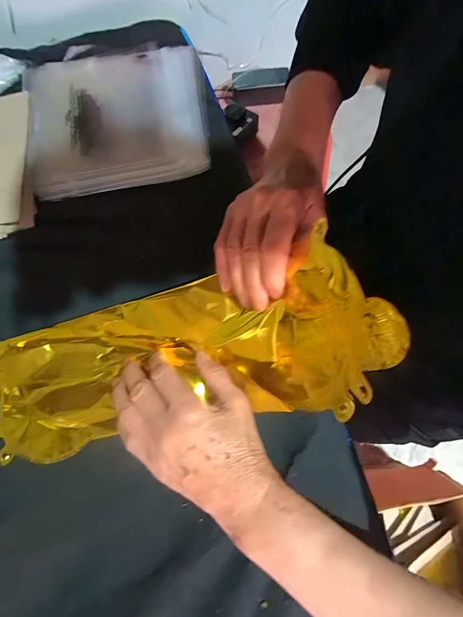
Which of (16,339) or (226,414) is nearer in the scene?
(226,414)

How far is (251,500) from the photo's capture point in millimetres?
236

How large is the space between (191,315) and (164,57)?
370mm

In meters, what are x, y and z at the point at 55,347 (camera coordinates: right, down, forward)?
(-0.181, 0.039, 0.316)

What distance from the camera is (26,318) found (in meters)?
0.368

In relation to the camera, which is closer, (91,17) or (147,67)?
(147,67)

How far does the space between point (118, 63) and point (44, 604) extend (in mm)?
609

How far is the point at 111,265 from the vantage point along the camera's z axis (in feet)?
1.347

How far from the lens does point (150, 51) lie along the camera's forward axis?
0.413m

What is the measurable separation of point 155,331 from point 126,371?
0.169 ft

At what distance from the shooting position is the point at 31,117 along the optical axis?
1.312 ft

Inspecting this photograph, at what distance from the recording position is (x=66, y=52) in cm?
43.0

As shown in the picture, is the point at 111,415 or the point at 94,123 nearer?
the point at 111,415

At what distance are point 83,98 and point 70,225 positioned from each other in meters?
0.178

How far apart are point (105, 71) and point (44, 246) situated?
10.42 inches

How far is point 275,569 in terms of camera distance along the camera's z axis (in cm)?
22.5

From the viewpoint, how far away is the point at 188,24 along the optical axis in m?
0.619

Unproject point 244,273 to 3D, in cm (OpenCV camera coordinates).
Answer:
(1.1, -3.1, 26.4)

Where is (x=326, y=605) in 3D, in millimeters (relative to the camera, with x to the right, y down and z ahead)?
(60, 188, 211)

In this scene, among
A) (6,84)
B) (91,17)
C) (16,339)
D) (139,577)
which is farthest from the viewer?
(91,17)

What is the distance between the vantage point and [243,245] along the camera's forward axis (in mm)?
255

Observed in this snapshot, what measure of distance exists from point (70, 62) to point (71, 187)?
0.709ft

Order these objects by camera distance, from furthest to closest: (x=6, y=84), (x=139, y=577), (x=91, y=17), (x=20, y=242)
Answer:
(x=91, y=17) > (x=6, y=84) > (x=20, y=242) > (x=139, y=577)
